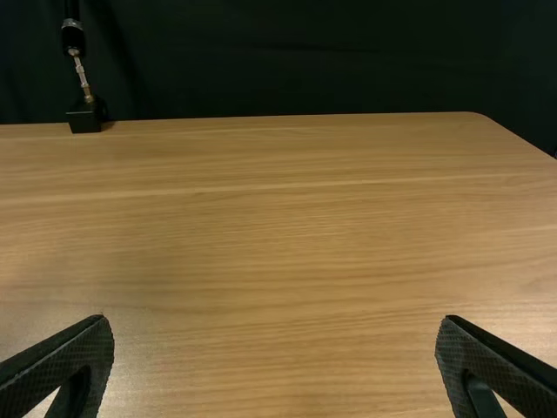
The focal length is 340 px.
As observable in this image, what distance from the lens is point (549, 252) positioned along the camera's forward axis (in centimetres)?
32.8

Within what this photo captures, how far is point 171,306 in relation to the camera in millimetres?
274

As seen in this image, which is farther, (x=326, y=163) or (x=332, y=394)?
(x=326, y=163)

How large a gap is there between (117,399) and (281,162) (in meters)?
0.334

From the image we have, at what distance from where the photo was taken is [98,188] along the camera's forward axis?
41.3 cm

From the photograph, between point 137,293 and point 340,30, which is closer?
point 137,293

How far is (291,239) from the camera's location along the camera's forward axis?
342 millimetres

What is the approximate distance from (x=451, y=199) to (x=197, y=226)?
0.971 ft

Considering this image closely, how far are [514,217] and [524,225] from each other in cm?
1.4

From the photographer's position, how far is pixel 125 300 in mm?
278

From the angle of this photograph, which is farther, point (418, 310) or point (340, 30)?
point (340, 30)

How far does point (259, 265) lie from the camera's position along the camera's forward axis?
1.022ft

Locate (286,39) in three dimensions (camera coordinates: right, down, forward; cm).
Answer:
(2.5, -30.6, 60.2)

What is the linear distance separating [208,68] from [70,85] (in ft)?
0.846

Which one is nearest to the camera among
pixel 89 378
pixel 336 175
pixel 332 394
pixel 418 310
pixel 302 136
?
pixel 89 378

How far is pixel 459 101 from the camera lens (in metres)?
0.675

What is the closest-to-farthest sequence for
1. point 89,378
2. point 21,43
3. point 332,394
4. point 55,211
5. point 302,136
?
point 89,378, point 332,394, point 55,211, point 302,136, point 21,43

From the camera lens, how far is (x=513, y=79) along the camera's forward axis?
2.148 ft

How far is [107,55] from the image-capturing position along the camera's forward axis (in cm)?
60.4

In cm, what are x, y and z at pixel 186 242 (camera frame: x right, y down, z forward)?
(-8.5, 3.2, 33.5)

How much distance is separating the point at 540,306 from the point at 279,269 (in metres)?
0.218

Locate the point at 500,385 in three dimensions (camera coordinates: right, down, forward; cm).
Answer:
(4.6, 3.6, 6.8)

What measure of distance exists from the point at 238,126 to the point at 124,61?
0.845 ft
